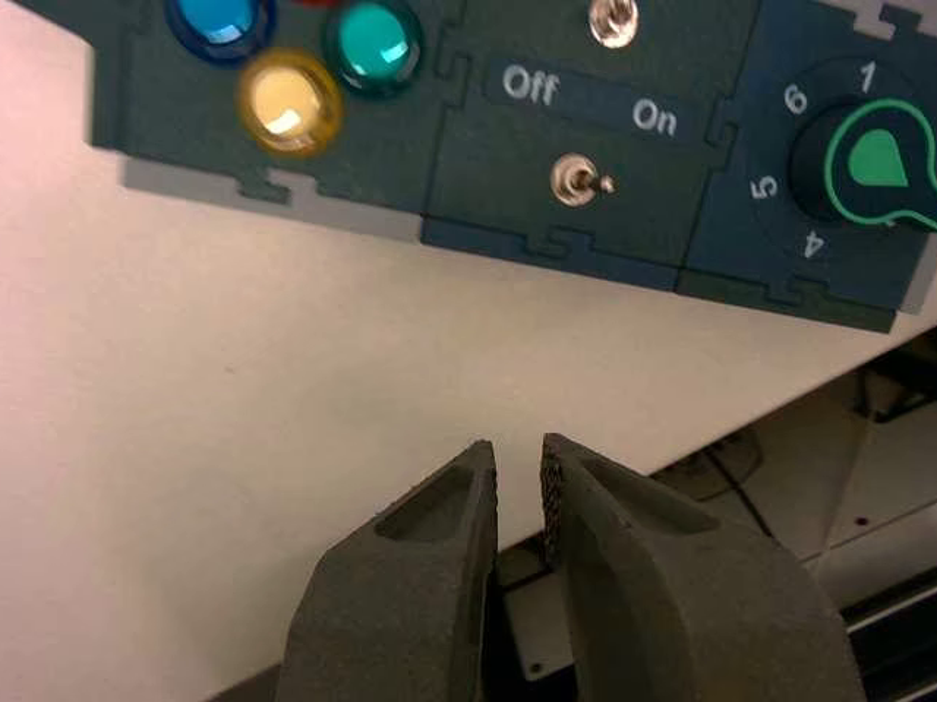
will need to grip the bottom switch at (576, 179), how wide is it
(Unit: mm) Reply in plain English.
The true width of the bottom switch at (576, 179) is 19 mm.

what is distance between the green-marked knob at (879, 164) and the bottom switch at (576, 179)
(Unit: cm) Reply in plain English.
The green-marked knob at (879, 164) and the bottom switch at (576, 179) are 10.8 cm apart.

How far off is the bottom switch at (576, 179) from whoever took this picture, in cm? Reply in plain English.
Seen from the camera, the bottom switch at (576, 179) lies at a depth of 23.6 cm.

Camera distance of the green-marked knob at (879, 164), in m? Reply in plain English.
The estimated depth of the green-marked knob at (879, 164) from the camera is 0.225 m.

